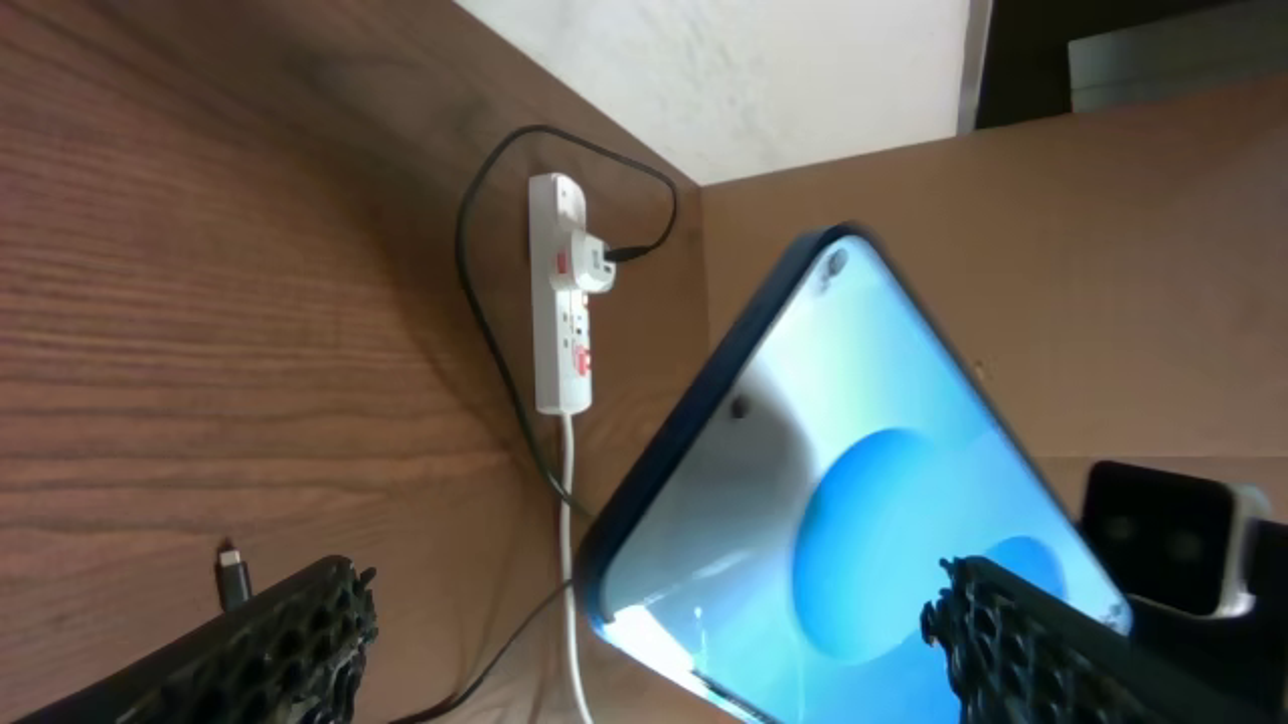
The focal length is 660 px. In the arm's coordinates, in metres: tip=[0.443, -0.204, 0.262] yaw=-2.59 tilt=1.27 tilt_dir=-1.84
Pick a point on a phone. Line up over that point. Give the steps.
Phone: at (834, 471)
Where the gripper would land: (642, 593)
Offset right in the picture ~ 0.020 m
Offset up in the picture ~ 0.018 m
Picture right, in the arm's axes = (cos(yaw), sin(yaw)) = (cos(-2.59), sin(-2.59)) = (-0.852, -0.524)
Picture up, in the arm's axes = (-sin(yaw), cos(yaw)) = (0.524, -0.852)
Move = offset right * picture right + offset up * picture up = 0.020 * (-0.852, -0.524) + 0.018 * (0.524, -0.852) = (-0.008, -0.026) m
Goal = tip + move = (0.443, -0.204) + (-0.008, -0.026) = (0.435, -0.230) m
Distance to move = sqrt((-0.008)**2 + (-0.026)**2) = 0.027 m
Lined up before moving (within 0.02 m)? 0.027 >= 0.02, so no
